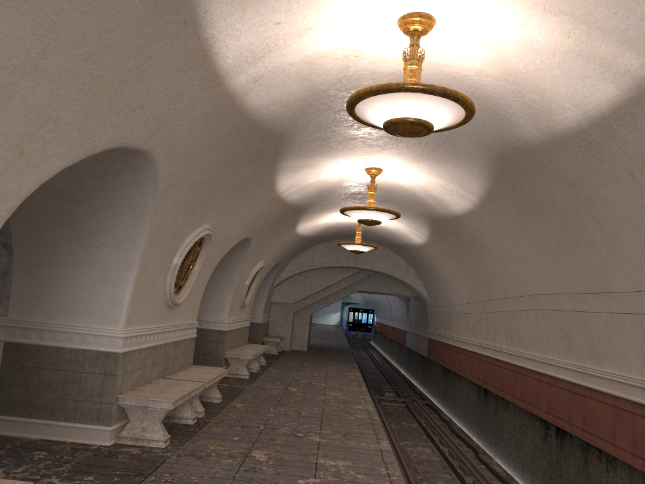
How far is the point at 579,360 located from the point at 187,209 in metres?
5.45

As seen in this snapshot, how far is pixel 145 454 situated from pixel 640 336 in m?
5.33

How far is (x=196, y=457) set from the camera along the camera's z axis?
578 cm

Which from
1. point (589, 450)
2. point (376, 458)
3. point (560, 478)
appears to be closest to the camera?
point (376, 458)

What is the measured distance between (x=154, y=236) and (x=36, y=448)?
95.4 inches

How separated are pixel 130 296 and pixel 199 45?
3147mm

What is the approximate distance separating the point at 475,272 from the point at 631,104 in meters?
7.57

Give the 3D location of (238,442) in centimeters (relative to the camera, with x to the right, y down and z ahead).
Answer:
(-99, 235, 655)

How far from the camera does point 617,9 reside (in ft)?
12.0

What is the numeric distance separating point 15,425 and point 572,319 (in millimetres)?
6942

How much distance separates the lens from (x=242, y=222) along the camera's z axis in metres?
9.40

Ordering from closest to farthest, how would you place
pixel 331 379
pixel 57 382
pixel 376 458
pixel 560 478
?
pixel 57 382
pixel 376 458
pixel 560 478
pixel 331 379

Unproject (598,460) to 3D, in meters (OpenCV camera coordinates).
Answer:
(3.41, 2.71, 6.90)

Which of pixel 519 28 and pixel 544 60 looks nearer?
pixel 519 28

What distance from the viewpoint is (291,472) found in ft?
18.3

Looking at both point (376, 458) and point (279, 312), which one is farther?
point (279, 312)

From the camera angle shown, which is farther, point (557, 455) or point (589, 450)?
point (557, 455)

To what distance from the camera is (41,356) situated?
6.06 metres

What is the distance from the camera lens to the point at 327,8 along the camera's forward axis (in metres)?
4.22

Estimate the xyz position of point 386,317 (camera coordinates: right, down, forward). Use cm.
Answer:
(397, 468, 3471)

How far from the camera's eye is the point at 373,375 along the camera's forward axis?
2484 cm

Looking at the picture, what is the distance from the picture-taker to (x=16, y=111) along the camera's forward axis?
3168mm

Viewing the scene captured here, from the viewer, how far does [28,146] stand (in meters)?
3.44
